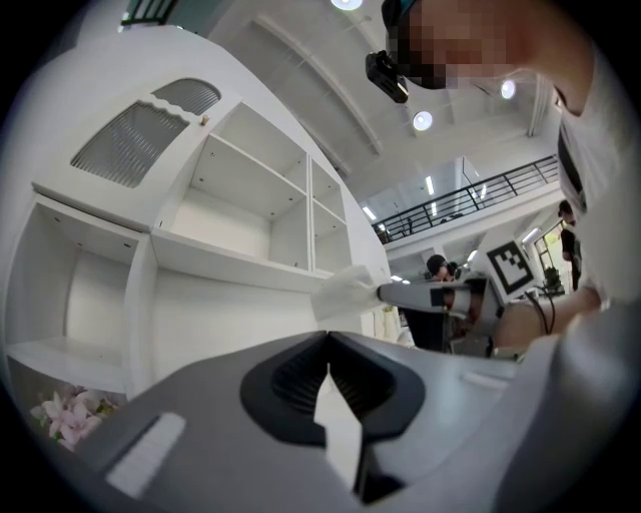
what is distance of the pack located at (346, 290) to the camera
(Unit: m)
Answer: The pack located at (346, 290) appears at a camera distance of 0.189 m.
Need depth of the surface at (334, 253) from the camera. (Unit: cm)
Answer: The z-distance from the camera to the surface at (334, 253) is 78.0 cm.
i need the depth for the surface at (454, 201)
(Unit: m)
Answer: From the lens, the surface at (454, 201) is about 3.677 m away.
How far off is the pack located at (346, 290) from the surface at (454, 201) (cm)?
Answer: As the crow flies, the surface at (454, 201) to the pack located at (346, 290) is 561.4 cm.
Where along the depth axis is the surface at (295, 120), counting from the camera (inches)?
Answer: The surface at (295, 120) lies at roughly 50.2 in from the camera.
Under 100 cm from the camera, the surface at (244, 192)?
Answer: Yes
